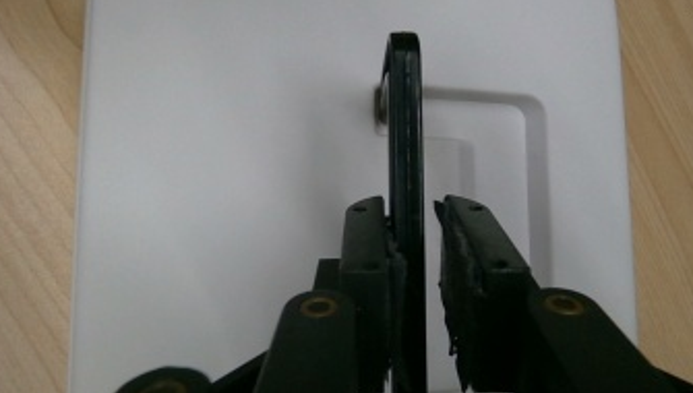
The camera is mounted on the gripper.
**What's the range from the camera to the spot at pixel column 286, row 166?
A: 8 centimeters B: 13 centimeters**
B

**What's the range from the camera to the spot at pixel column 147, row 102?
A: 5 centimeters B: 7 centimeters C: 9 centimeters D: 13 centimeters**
D

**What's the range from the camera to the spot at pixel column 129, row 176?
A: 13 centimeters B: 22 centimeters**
A

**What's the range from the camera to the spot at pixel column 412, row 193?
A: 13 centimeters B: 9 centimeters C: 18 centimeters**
B

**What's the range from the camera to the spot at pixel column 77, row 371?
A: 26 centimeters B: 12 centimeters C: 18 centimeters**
B

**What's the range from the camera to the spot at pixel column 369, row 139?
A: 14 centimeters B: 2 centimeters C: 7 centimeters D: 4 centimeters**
A

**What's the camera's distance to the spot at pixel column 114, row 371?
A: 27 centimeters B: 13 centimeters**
B

